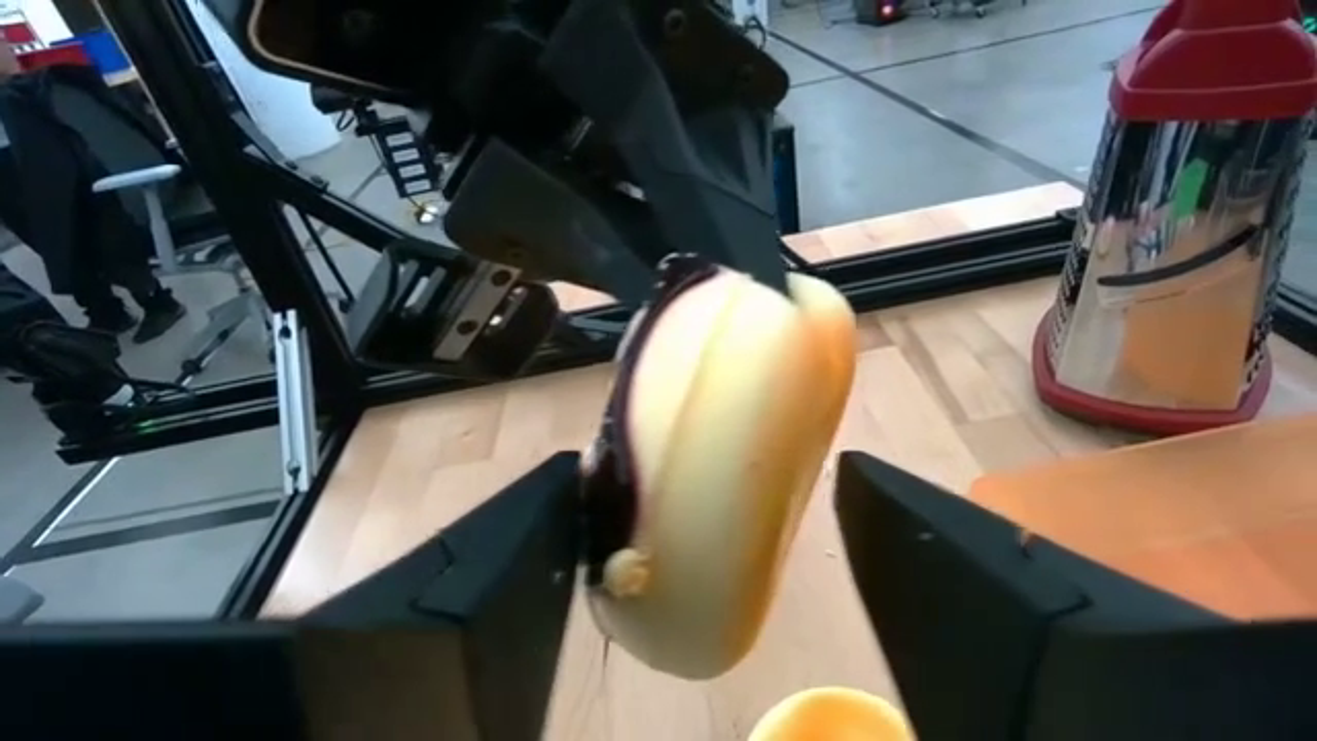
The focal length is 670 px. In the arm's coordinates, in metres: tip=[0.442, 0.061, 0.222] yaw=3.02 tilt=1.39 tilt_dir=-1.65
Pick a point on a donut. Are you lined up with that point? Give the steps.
Donut: pixel (715, 472)
Spot straight below the gripper: (720, 480)
Error right in the image ≈ 0.000 m
Error up in the image ≈ -0.013 m
Image right, in the arm's axes = (cos(yaw), sin(yaw)) = (cos(3.02), sin(3.02)) = (-0.993, 0.121)
Image up, in the arm's axes = (-sin(yaw), cos(yaw)) = (-0.121, -0.993)
Move = error right × image right + error up × image up = 0.000 × (-0.993, 0.121) + (-0.013) × (-0.121, -0.993) = (0.002, 0.013) m
Goal = tip + move = (0.442, 0.061) + (0.002, 0.013) = (0.444, 0.074) m
Distance to move = √(0.002² + 0.013²) = 0.013 m
Lined up (within 0.02 m)? 0.013 < 0.02, so yes
